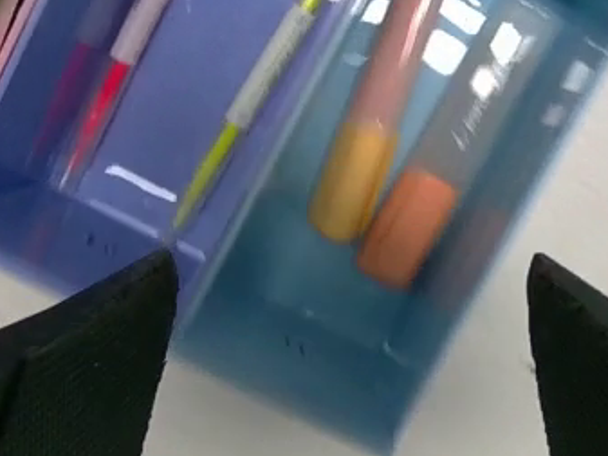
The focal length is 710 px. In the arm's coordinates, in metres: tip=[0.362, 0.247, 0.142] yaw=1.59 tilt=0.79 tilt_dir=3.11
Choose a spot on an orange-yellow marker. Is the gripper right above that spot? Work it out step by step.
Orange-yellow marker: at (368, 127)
Going straight down, the gripper lands at: (346, 207)
Offset right in the image ~ 0.009 m
Offset up in the image ~ 0.029 m
Image right, in the arm's axes = (cos(yaw), sin(yaw)) = (cos(1.59), sin(1.59)) = (-0.019, 1.000)
Image up, in the arm's axes = (-sin(yaw), cos(yaw)) = (-1.000, -0.019)
Move = offset right * image right + offset up * image up = 0.009 * (-0.019, 1.000) + 0.029 * (-1.000, -0.019) = (-0.029, 0.008) m
Target = tip + move = (0.362, 0.247) + (-0.029, 0.008) = (0.333, 0.255) m
Length of the move = sqrt((-0.029)**2 + 0.008**2) = 0.030 m
Lined up (within 0.02 m)? 0.030 >= 0.02, so no
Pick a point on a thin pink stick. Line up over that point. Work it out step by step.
Thin pink stick: at (145, 18)
Going straight down, the gripper lands at: (346, 207)
Offset right in the image ~ -0.072 m
Offset up in the image ~ 0.067 m
Image right, in the arm's axes = (cos(yaw), sin(yaw)) = (cos(1.59), sin(1.59)) = (-0.019, 1.000)
Image up, in the arm's axes = (-sin(yaw), cos(yaw)) = (-1.000, -0.019)
Move = offset right * image right + offset up * image up = -0.072 * (-0.019, 1.000) + 0.067 * (-1.000, -0.019) = (-0.066, -0.073) m
Target = tip + move = (0.362, 0.247) + (-0.066, -0.073) = (0.296, 0.174) m
Length of the move = sqrt((-0.066)**2 + (-0.073)**2) = 0.098 m
Lined up before moving (within 0.02 m)? 0.098 >= 0.02, so no
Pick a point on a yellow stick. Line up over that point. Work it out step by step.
Yellow stick: at (276, 53)
Going straight down, the gripper lands at: (346, 207)
Offset right in the image ~ -0.025 m
Offset up in the image ~ 0.055 m
Image right, in the arm's axes = (cos(yaw), sin(yaw)) = (cos(1.59), sin(1.59)) = (-0.019, 1.000)
Image up, in the arm's axes = (-sin(yaw), cos(yaw)) = (-1.000, -0.019)
Move = offset right * image right + offset up * image up = -0.025 * (-0.019, 1.000) + 0.055 * (-1.000, -0.019) = (-0.055, -0.026) m
Target = tip + move = (0.362, 0.247) + (-0.055, -0.026) = (0.307, 0.221) m
Length of the move = sqrt((-0.055)**2 + (-0.026)**2) = 0.061 m
Lined up before moving (within 0.02 m)? 0.061 >= 0.02, so no
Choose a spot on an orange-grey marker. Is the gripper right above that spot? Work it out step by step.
Orange-grey marker: at (442, 172)
Going straight down, the gripper lands at: (346, 207)
Offset right in the image ~ 0.037 m
Offset up in the image ~ 0.012 m
Image right, in the arm's axes = (cos(yaw), sin(yaw)) = (cos(1.59), sin(1.59)) = (-0.019, 1.000)
Image up, in the arm's axes = (-sin(yaw), cos(yaw)) = (-1.000, -0.019)
Move = offset right * image right + offset up * image up = 0.037 * (-0.019, 1.000) + 0.012 * (-1.000, -0.019) = (-0.013, 0.037) m
Target = tip + move = (0.362, 0.247) + (-0.013, 0.037) = (0.349, 0.284) m
Length of the move = sqrt((-0.013)**2 + 0.037**2) = 0.039 m
Lined up (within 0.02 m)? 0.039 >= 0.02, so no
